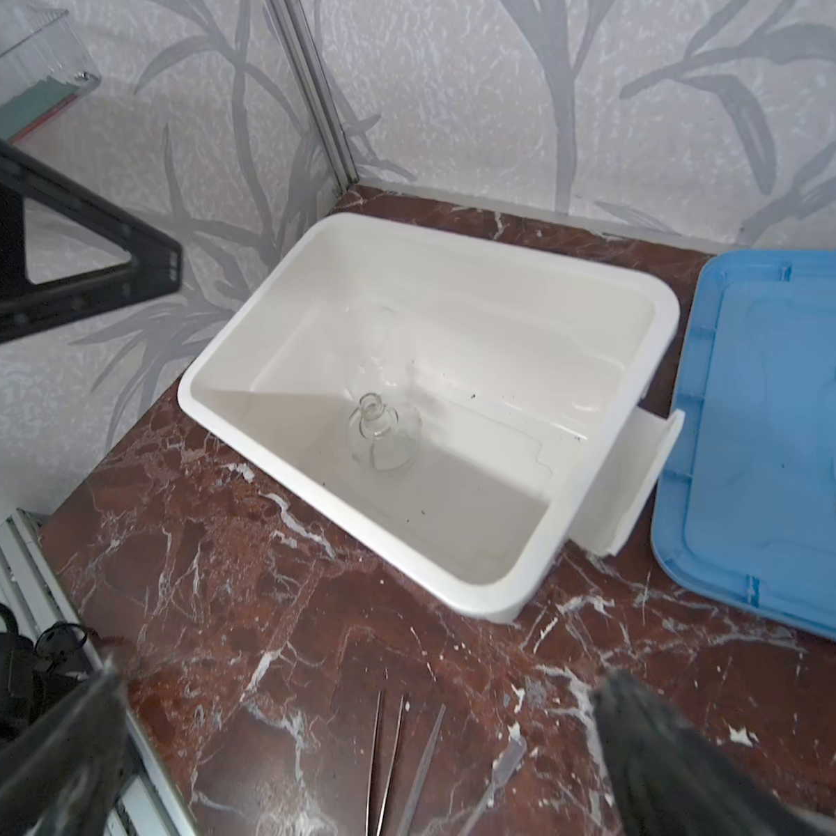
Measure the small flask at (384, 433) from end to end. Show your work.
Real span ≈ 8.4 cm
Edges: (348, 423), (419, 443)
Span in the image = √((419 − 348)² + (443 − 423)²) = 74 px
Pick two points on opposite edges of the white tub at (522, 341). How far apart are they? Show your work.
Real span ≈ 23.8 cm
Edges: (349, 532), (553, 254)
Span in the image = √((553 − 349)² + (532 − 254)²) = 345 px
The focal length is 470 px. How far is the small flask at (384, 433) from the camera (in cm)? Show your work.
Distance from the camera = focal length × real span ÷ span in the image = 470 × 8.4 ÷ 74 = 53.4 cm
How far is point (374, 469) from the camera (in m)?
0.504
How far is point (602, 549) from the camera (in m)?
0.258
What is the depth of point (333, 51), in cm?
68.2
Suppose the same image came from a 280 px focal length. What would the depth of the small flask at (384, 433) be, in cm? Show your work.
Distance from the camera = focal length × real span ÷ span in the image = 280 × 8.4 ÷ 74 = 31.8 cm
